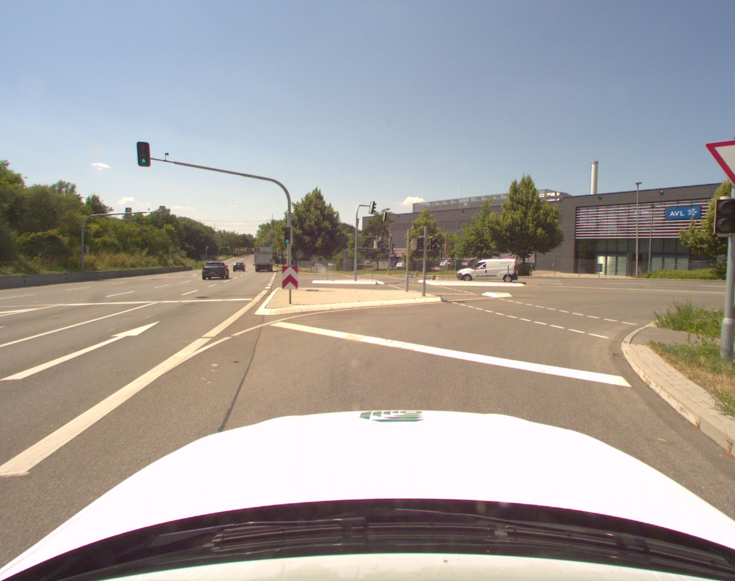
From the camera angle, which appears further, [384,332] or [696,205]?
[696,205]

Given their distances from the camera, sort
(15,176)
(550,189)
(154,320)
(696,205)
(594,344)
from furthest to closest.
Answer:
(550,189)
(696,205)
(15,176)
(154,320)
(594,344)

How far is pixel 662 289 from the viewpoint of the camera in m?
24.3

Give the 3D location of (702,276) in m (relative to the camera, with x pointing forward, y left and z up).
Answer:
(32.31, -29.42, 1.21)

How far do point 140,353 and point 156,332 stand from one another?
209 centimetres

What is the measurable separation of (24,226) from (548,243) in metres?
45.6

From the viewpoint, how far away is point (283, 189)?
18872mm

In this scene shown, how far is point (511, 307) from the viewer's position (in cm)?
1514

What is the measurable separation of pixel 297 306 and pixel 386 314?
2.89 metres

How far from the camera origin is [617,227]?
172 ft

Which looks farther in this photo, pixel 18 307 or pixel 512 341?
pixel 18 307

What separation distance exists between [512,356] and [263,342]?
456 cm

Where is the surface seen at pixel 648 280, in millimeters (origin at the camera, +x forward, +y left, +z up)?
(29989, -22718, 783)

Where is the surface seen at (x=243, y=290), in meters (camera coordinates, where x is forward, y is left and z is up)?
(21.11, 6.59, 0.05)

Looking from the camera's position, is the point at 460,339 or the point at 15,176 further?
the point at 15,176

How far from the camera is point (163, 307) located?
541 inches

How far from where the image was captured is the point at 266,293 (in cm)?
1902

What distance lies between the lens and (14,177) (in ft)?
132

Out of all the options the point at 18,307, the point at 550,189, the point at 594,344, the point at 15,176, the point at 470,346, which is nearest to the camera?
the point at 470,346

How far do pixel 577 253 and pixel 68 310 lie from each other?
2400 inches

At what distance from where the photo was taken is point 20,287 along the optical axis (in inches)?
1066

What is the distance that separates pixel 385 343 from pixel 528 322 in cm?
551

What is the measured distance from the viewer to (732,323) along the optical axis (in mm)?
9559
